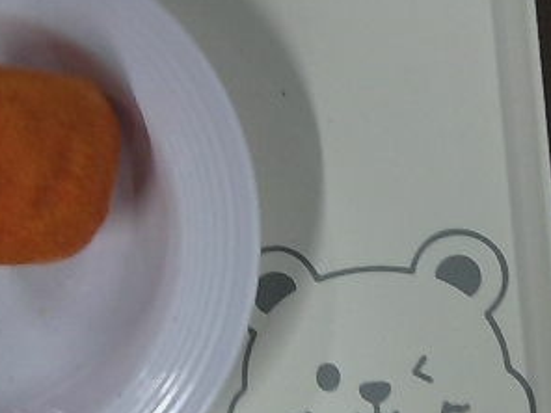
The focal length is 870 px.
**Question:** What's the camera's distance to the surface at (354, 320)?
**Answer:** Looks like 32.1 cm.

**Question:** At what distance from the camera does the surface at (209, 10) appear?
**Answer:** The surface at (209, 10) sits about 32.6 cm away.

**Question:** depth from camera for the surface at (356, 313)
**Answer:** About 32.1 cm from the camera.

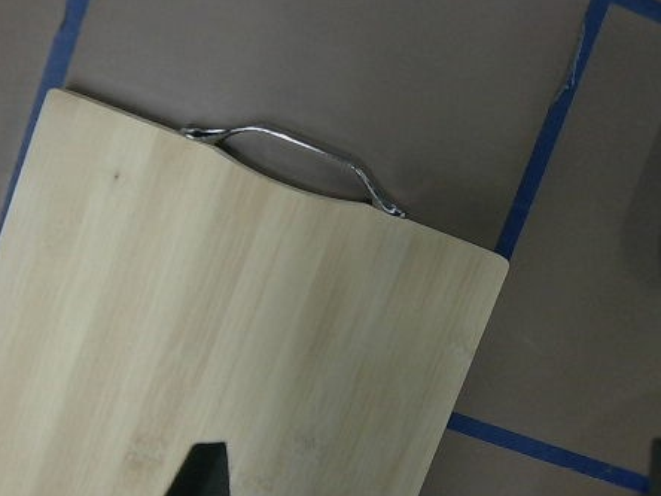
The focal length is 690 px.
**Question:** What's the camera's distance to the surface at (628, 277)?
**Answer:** Looks like 36.2 cm.

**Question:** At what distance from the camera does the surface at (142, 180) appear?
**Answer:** The surface at (142, 180) sits about 34.6 cm away.

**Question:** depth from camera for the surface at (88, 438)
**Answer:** About 36.6 cm from the camera.

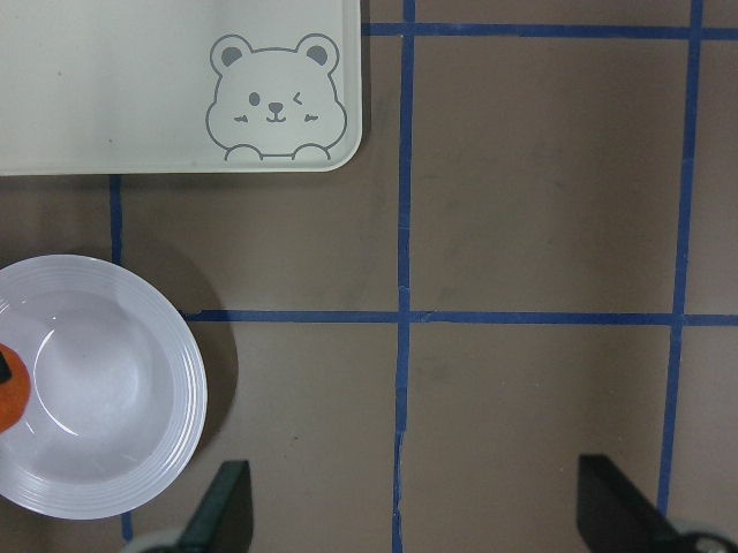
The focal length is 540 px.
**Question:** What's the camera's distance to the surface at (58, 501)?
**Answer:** Looks like 45.4 cm.

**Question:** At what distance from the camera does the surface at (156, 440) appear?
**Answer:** The surface at (156, 440) sits about 45.7 cm away.

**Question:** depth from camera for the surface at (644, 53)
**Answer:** About 43.8 cm from the camera.

